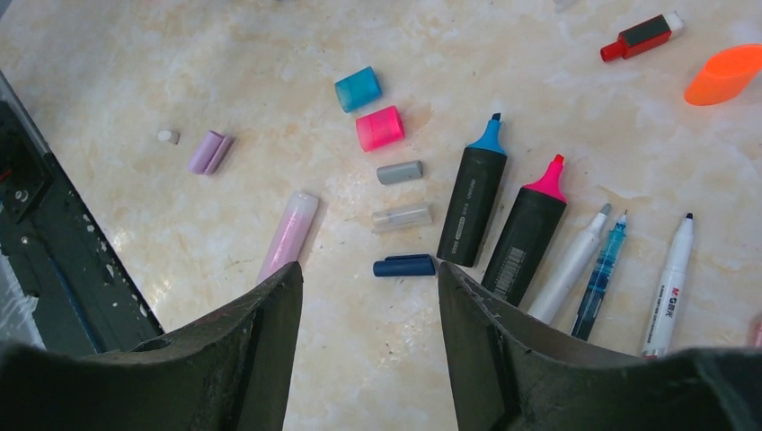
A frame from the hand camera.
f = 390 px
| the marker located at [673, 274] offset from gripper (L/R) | Right by 16 cm. |
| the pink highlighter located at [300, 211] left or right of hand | Left. |
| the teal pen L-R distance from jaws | Right by 13 cm. |
